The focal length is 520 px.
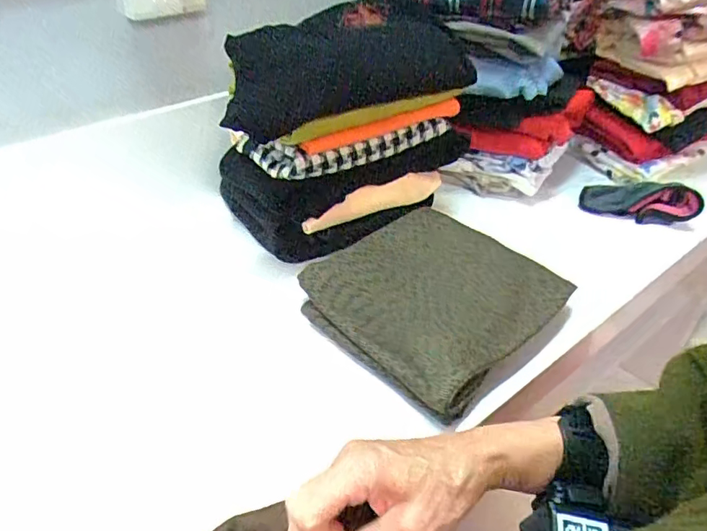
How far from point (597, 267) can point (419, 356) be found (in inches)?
16.51

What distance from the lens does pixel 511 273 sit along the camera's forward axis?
537mm

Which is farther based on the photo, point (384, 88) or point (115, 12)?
point (384, 88)

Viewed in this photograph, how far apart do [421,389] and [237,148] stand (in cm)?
33.7

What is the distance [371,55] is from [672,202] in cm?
43.3

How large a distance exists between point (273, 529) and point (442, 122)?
0.454 m

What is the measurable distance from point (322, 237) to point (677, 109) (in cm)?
50.7

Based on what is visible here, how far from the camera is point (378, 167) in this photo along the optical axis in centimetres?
60.0

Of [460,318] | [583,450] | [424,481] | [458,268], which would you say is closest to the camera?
[424,481]

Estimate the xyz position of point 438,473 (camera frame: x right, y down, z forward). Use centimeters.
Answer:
(4.8, 11.8, 29.5)

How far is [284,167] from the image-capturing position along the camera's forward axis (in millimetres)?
530

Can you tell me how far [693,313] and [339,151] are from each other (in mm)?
926

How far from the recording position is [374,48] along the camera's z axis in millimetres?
663

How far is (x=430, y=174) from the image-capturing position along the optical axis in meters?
0.666

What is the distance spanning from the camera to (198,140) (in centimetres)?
70.3

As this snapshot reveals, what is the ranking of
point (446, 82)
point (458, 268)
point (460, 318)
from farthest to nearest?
1. point (446, 82)
2. point (458, 268)
3. point (460, 318)

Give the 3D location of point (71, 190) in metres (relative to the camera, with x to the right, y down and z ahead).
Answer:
(-0.404, -0.108, 0.744)

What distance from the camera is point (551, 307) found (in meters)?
0.498

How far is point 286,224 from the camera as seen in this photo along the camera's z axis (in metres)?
0.612

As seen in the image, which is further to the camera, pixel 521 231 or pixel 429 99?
pixel 521 231

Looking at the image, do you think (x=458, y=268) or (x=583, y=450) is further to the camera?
(x=458, y=268)

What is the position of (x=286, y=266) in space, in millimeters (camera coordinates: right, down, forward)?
(-79, 1, 606)

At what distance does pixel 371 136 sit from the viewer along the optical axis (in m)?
0.552
